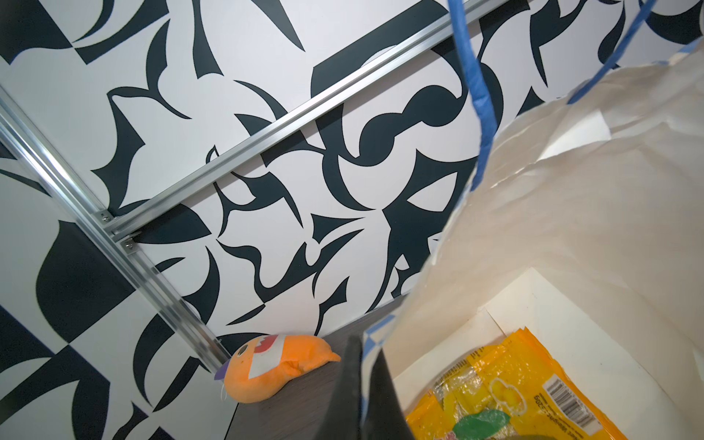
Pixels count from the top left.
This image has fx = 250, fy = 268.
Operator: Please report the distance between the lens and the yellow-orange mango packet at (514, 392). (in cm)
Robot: 24.7
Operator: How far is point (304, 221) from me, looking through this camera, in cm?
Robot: 51.8
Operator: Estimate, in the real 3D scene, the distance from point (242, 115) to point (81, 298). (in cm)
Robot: 39.2
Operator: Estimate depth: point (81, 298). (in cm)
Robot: 40.8
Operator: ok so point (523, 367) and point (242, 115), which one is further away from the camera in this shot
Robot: point (242, 115)
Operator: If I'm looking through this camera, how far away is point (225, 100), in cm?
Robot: 44.1
